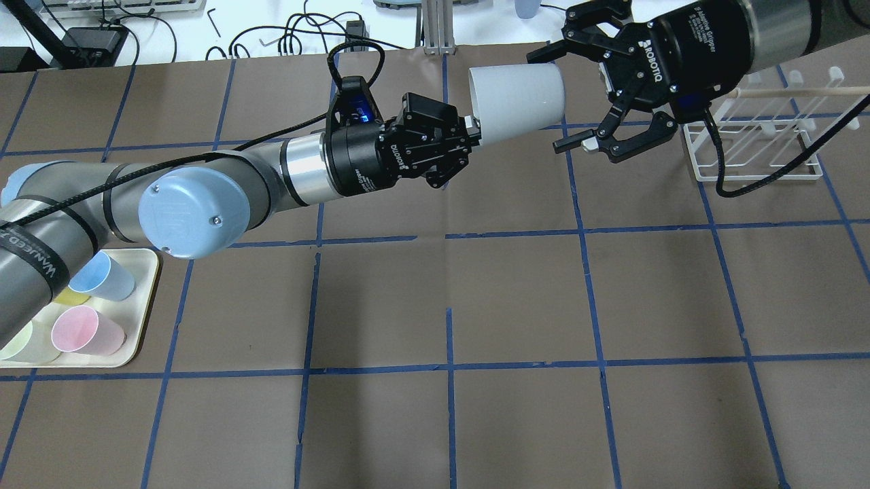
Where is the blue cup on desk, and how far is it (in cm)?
(525, 9), 118.0 cm
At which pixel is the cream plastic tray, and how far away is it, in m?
(132, 313), 0.851 m
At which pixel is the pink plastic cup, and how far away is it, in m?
(77, 328), 0.805 m
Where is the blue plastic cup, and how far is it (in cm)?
(106, 279), 80.6 cm
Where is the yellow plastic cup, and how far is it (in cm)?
(67, 295), 82.9 cm
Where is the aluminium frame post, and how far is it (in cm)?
(438, 15), 97.3 cm
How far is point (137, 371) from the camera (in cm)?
81.1
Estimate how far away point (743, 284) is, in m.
0.816
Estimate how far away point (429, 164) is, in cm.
51.6
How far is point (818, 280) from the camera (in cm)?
81.4
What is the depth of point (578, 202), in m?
0.900
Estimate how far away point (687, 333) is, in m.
0.790
